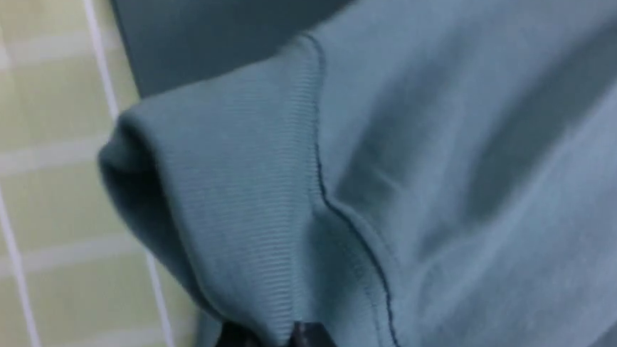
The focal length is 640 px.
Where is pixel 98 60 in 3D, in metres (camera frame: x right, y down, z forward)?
(-0.072, -0.039, 0.220)

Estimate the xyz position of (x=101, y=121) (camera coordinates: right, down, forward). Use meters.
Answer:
(-0.072, -0.018, 0.221)

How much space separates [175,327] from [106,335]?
2.5 cm

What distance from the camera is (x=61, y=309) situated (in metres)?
0.224

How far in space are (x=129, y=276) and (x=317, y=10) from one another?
115 millimetres

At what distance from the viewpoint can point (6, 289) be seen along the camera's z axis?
0.720 ft

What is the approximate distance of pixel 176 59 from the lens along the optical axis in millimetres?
221

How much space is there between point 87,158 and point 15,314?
2.45 inches

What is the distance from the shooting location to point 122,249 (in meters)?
0.226

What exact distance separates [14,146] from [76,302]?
0.195 feet

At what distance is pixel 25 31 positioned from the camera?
215mm

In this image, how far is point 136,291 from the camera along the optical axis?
0.229 m

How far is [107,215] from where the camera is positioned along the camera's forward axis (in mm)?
224

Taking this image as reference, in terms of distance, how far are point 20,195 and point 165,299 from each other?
2.49 inches

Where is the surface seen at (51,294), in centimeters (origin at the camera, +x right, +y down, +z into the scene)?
(-9.2, 4.3, 22.3)

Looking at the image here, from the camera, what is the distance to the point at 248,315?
104mm

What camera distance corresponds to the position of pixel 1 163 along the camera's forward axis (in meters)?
0.216
